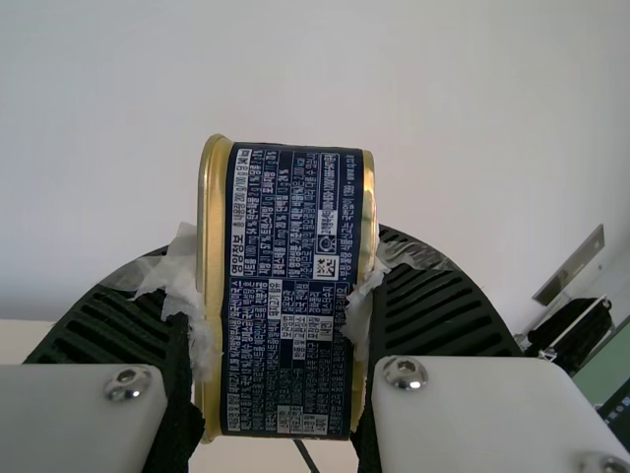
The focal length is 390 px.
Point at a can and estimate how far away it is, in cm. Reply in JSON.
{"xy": [287, 236], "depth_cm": 10.1}
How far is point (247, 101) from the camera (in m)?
0.579
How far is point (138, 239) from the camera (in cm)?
61.7
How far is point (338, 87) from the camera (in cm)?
63.8
